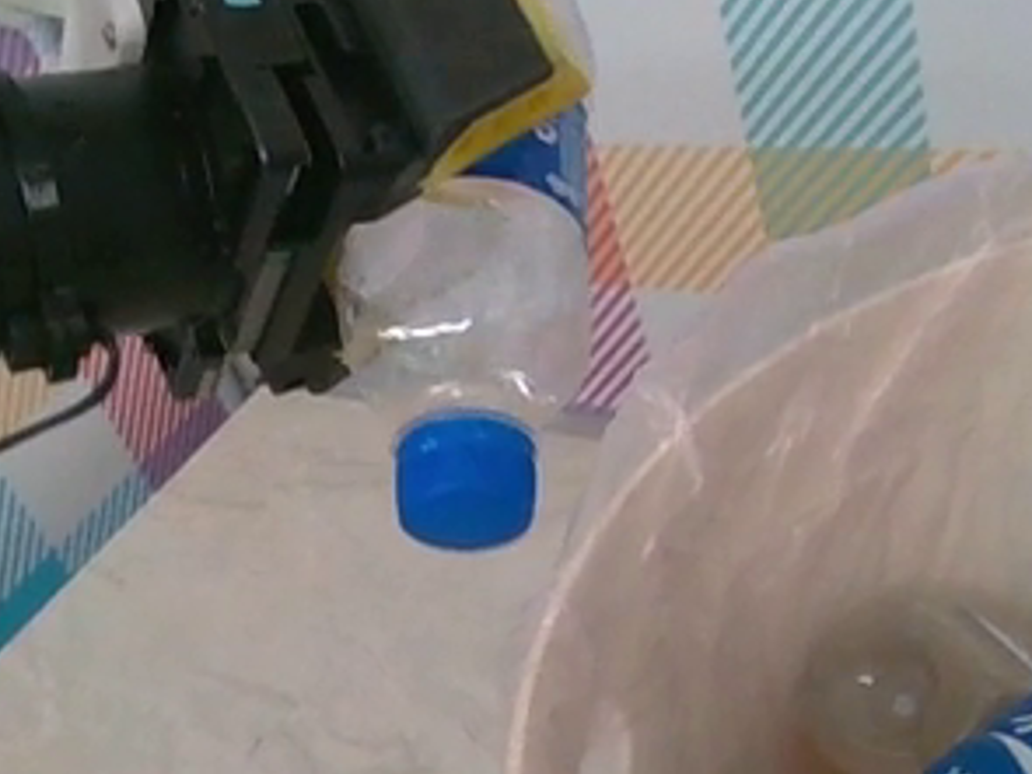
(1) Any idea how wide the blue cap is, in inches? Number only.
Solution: 1.2
